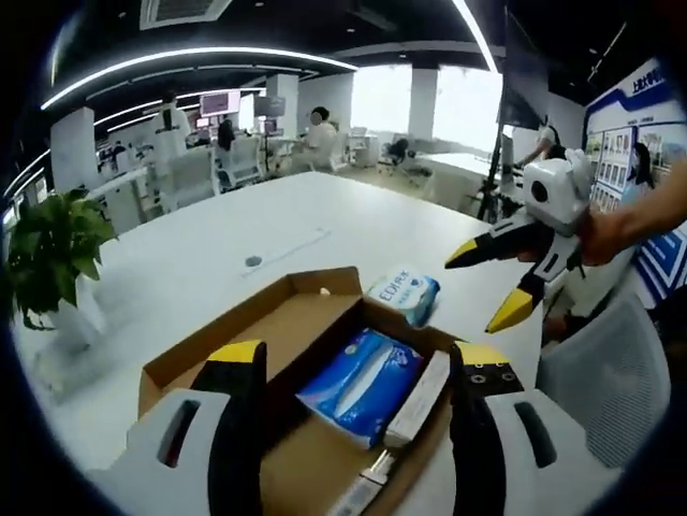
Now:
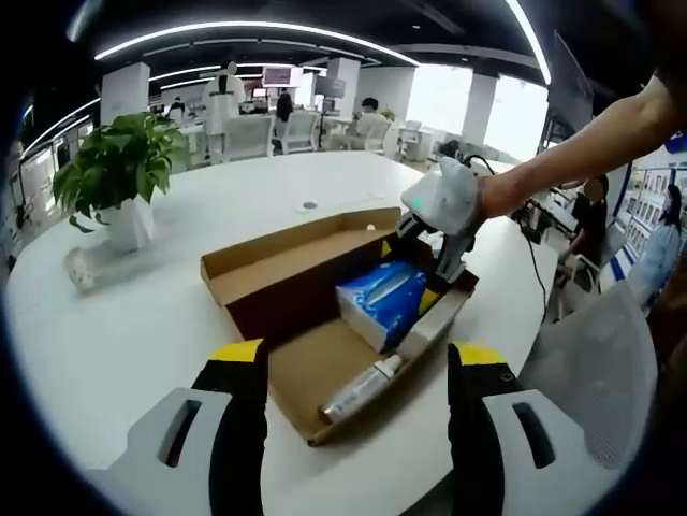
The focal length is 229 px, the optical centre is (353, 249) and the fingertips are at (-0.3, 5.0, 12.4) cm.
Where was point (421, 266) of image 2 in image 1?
[396, 334]
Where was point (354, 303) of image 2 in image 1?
[324, 416]
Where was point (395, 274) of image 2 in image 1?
[366, 360]
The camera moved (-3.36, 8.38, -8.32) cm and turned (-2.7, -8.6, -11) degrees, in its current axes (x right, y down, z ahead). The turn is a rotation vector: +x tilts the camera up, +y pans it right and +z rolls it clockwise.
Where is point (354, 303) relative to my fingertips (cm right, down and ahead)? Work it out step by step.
Match in image 1: (324, 416)
Lens distortion: too large to triangulate
Depth ≈ 28.3 cm
Right of the camera = (x − centre x) × depth ÷ focal length = (354 − 353) × 28.3 ÷ 229 = 0.1 cm
Down from the camera = (y − centre y) × depth ÷ focal length = (303 − 249) × 28.3 ÷ 229 = 6.7 cm
From the fingertips = (right, down, depth) − fingertips = (0.1, 6.7, 28.3) − (-0.3, 5.0, 12.4) = (0.4, 1.7, 15.9) cm
If I closed now, would that point be between the fingertips? no
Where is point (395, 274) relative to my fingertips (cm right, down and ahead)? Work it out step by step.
Match in image 1: (366, 360)
Lens distortion: too large to triangulate
Depth ≈ 32.1 cm
Right of the camera = (x − centre x) × depth ÷ focal length = (395 − 353) × 32.1 ÷ 229 = 5.9 cm
Down from the camera = (y − centre y) × depth ÷ focal length = (274 − 249) × 32.1 ÷ 229 = 3.5 cm
From the fingertips = (right, down, depth) − fingertips = (5.9, 3.5, 32.1) − (-0.3, 5.0, 12.4) = (6.2, -1.5, 19.7) cm
If I closed now, would that point be between the fingertips? no
